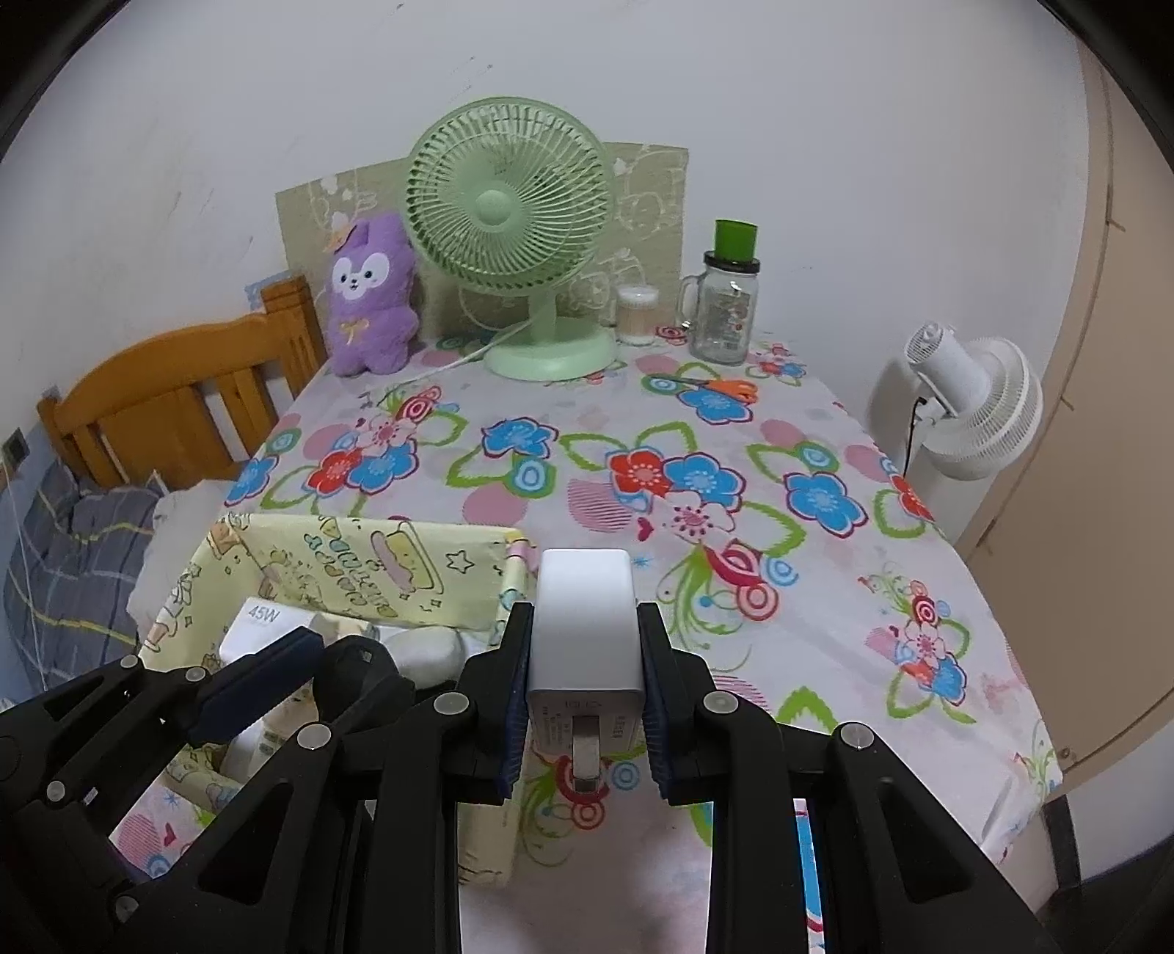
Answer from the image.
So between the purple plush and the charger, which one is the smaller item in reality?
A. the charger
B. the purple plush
A
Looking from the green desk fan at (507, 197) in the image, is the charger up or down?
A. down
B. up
A
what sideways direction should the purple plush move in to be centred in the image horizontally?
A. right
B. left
A
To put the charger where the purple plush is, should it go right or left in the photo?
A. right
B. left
B
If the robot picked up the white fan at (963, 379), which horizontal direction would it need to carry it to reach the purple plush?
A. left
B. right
A
